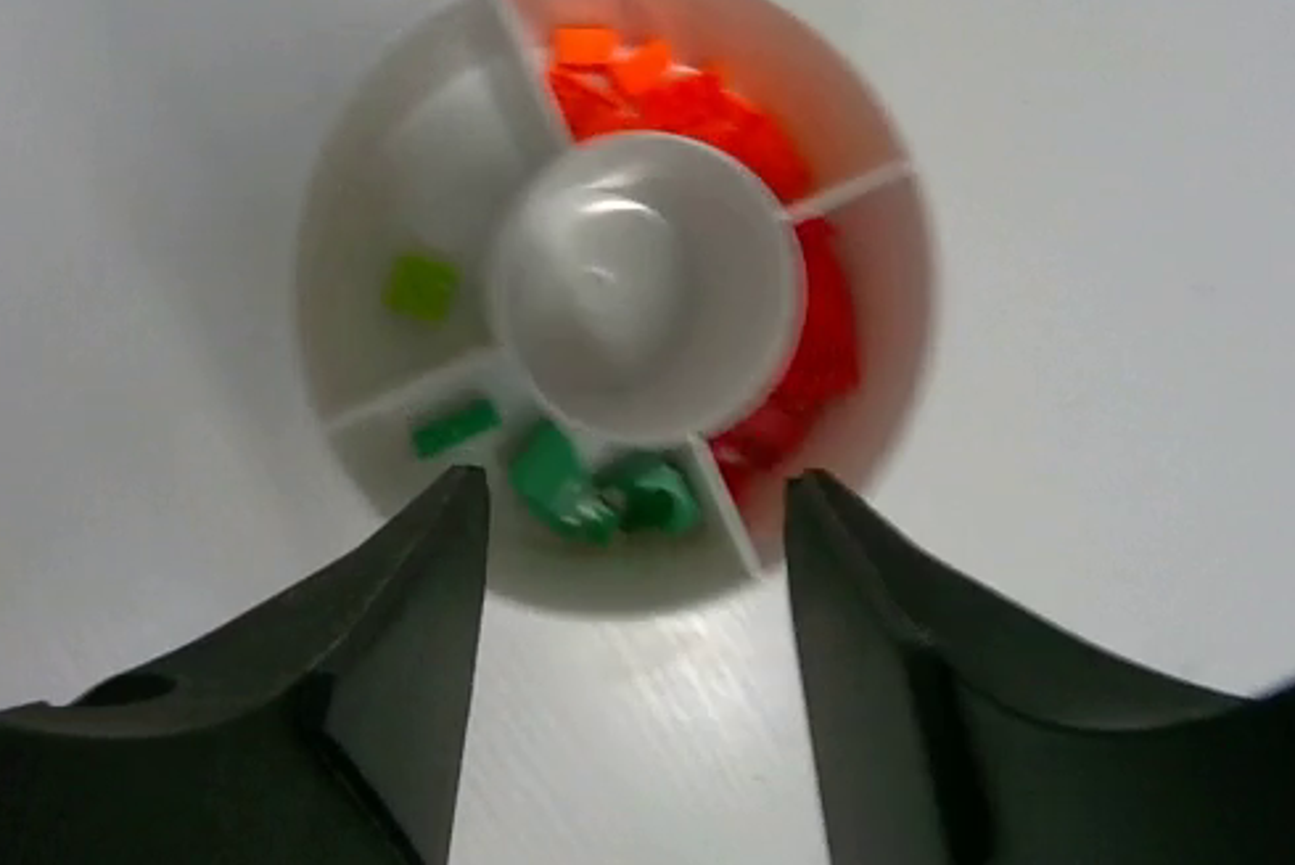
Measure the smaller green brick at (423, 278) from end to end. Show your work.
True span ~ 1.8 cm
Opposite edges: (412, 318), (430, 254)
Span in pixels = sqrt((430 - 412)**2 + (318 - 254)**2) = 66 px
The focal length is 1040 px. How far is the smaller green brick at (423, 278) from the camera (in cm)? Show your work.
Distance = focal length * true span / span in pixels = 1040 * 1.8 / 66 = 28.4 cm
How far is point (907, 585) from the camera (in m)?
0.098
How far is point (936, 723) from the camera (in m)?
0.073
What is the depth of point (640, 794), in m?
0.327
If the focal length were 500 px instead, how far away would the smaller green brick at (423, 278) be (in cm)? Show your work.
Distance = focal length * true span / span in pixels = 500 * 1.8 / 66 = 13.6 cm
